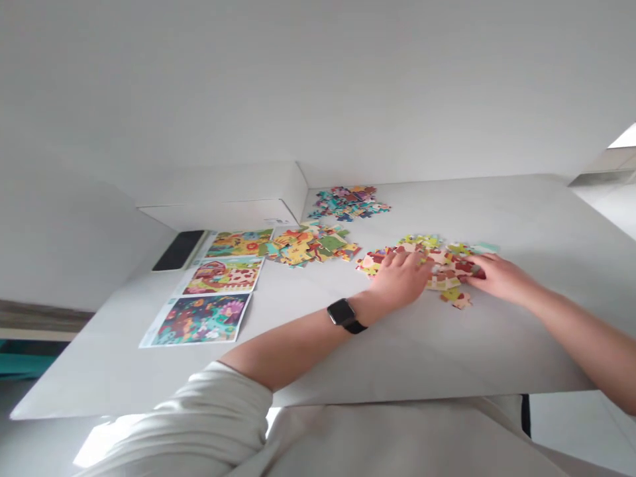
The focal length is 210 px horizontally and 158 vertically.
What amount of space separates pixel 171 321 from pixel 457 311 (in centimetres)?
58.0

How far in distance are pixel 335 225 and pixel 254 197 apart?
24.7 centimetres

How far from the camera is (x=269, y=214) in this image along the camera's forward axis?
0.644m

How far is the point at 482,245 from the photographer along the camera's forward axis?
1.392ft

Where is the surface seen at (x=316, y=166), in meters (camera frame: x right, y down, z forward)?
(0.001, -0.333, 0.769)

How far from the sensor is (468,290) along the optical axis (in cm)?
36.2

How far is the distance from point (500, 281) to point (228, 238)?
669 millimetres

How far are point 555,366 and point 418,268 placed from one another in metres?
0.287

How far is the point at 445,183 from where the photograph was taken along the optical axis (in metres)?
0.627

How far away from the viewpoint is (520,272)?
27.7 centimetres

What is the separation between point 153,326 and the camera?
0.525 meters

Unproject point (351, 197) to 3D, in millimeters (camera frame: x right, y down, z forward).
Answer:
(108, -172, 666)

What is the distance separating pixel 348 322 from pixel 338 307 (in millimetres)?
31

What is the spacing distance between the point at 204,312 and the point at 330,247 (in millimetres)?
319

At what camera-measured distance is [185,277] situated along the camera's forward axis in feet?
1.983

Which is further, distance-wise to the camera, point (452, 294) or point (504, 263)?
point (452, 294)

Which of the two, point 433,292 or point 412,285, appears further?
point 433,292

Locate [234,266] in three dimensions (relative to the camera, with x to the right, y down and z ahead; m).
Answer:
(-0.194, 0.093, 0.583)

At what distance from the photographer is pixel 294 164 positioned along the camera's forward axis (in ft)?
2.147

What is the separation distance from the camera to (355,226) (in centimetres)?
58.2
